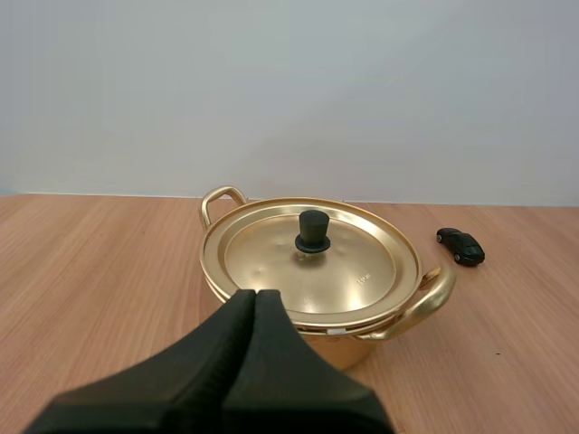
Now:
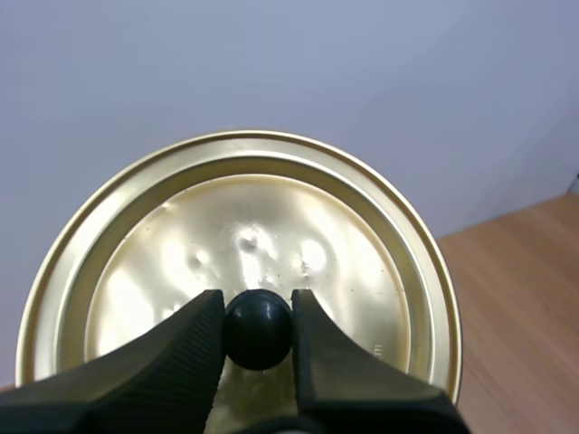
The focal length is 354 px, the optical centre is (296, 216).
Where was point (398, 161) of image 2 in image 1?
[502, 73]
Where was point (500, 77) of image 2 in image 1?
out of view
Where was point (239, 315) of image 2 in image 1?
moved
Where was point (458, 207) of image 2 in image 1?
[563, 169]
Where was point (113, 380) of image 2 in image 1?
on the gripper
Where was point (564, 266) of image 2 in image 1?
out of view
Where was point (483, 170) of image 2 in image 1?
out of view
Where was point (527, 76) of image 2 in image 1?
out of view
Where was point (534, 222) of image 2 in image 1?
out of view
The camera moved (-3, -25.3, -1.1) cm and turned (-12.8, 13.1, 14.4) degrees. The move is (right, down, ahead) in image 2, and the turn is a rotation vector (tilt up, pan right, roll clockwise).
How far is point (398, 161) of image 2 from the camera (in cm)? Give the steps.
In image 1: (502, 73)
Lens distortion: small
With the camera's turn undone = (502, 73) rotated by (12.8, -13.1, -14.4) degrees = (373, -51)
Disparity in y = -51 - 161 = -212 px
Pixels from centre = -51 - 216 = -267 px
Depth = (focal length * move down - pixels from centre * move ahead) / disparity = (354 * (-25.3) - (-267) * (-1.1)) / (-212) = (-8956.2 - 293.7) / (-212) = -9249.9 / (-212) = 43.6 cm
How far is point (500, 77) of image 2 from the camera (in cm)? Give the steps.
In image 1: out of view, so can't triangulate
Estimated depth ≈ 40.8 cm
